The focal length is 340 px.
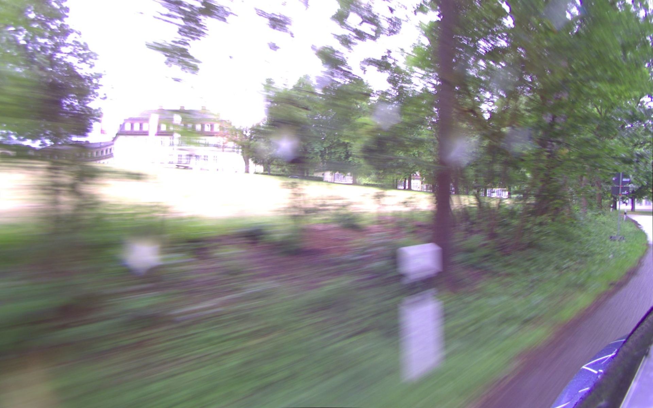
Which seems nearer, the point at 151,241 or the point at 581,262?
the point at 151,241

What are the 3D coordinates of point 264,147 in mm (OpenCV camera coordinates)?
(-1375, -1217, 8049)

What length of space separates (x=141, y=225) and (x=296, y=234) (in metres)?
2.73

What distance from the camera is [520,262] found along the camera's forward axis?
26.0 feet

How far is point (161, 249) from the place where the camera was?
4.85 m

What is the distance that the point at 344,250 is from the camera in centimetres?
691

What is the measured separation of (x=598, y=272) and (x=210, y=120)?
959 cm

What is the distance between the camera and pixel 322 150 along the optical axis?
55273mm

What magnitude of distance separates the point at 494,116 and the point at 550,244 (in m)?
3.96

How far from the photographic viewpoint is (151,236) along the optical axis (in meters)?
5.91

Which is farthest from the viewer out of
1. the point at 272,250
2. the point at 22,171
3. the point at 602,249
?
the point at 22,171

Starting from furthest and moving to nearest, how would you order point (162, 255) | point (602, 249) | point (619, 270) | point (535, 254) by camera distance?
1. point (602, 249)
2. point (535, 254)
3. point (619, 270)
4. point (162, 255)

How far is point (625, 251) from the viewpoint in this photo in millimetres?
10126

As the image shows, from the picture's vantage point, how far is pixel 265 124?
7.34 m

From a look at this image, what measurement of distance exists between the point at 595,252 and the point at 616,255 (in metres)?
1.41

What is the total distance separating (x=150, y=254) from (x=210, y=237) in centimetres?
153

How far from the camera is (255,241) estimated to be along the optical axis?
681 centimetres

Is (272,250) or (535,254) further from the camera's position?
(535,254)

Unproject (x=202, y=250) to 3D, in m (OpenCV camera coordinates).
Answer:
(-2.10, 0.85, 5.94)

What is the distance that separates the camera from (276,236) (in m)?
6.31

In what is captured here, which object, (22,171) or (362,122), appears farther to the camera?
(22,171)

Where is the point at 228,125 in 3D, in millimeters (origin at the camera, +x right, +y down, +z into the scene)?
(-1759, -1341, 6355)

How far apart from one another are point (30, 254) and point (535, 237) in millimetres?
11068
